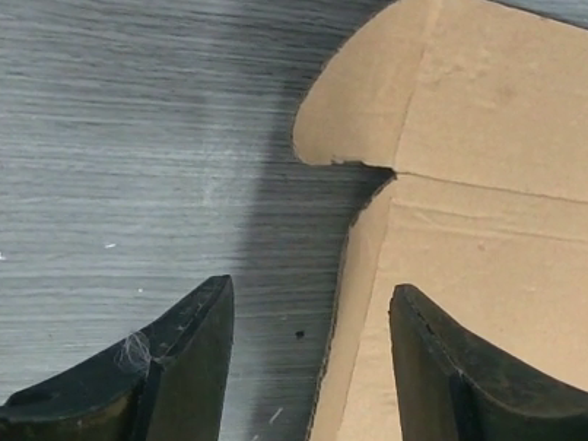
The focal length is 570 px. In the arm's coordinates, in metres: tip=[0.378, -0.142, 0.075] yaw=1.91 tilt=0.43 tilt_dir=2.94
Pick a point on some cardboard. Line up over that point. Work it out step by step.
Cardboard: pixel (581, 202)
Going straight down, the gripper lands at: (267, 183)
Error right in the picture ≈ 0.120 m
Error up in the picture ≈ -0.014 m
Picture right, in the arm's axes = (cos(yaw), sin(yaw)) = (cos(1.91), sin(1.91)) = (-0.333, 0.943)
Picture up, in the arm's axes = (-sin(yaw), cos(yaw)) = (-0.943, -0.333)
Move = error right × picture right + error up × picture up = 0.120 × (-0.333, 0.943) + (-0.014) × (-0.943, -0.333) = (-0.027, 0.118) m
New position = tip + move = (0.378, -0.142) + (-0.027, 0.118) = (0.351, -0.024) m
Distance to move = √((-0.027)² + 0.118²) = 0.121 m
Already lined up (within 0.02 m)? 0.121 ≥ 0.02, so no
